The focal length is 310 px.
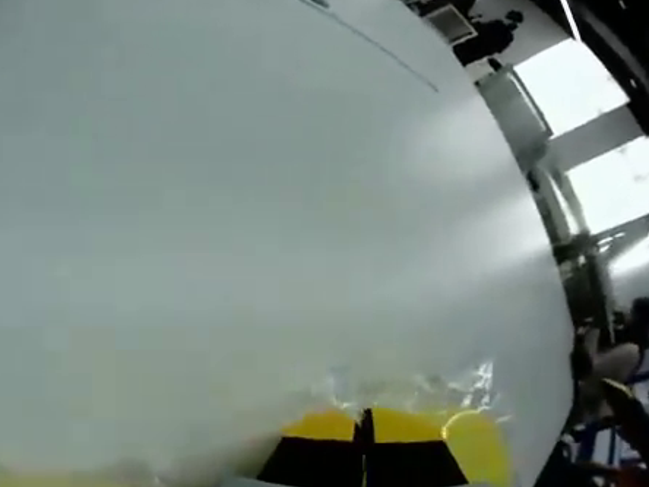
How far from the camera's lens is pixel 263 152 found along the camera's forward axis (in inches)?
6.18

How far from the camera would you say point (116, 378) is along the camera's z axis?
0.078 meters

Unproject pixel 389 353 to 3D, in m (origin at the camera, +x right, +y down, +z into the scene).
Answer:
(0.034, 0.059, 0.156)

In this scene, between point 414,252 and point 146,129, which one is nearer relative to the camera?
point 146,129

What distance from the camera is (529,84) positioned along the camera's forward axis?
12.391 ft

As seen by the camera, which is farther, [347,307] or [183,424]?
[347,307]

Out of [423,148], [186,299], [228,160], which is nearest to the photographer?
[186,299]

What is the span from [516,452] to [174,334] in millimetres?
302

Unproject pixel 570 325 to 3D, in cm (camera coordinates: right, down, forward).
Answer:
(56.0, 18.3, 52.6)

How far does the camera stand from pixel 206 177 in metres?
0.130

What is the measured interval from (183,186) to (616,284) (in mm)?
4622

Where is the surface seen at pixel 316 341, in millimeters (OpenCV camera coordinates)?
(-4, 43, 133)

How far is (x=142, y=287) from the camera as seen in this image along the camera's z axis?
0.316ft

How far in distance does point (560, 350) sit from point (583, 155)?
4.606m

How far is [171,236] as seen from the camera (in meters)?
0.111

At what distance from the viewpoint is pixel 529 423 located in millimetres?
235

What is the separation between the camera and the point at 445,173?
0.301m

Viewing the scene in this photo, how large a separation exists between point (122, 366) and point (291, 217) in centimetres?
10.2

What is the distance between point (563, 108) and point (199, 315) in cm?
536.6

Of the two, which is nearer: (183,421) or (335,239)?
(183,421)

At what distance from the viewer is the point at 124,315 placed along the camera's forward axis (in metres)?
0.089

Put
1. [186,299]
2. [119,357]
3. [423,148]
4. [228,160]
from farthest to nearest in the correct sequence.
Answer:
[423,148] > [228,160] > [186,299] > [119,357]

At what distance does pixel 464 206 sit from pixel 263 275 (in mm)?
247
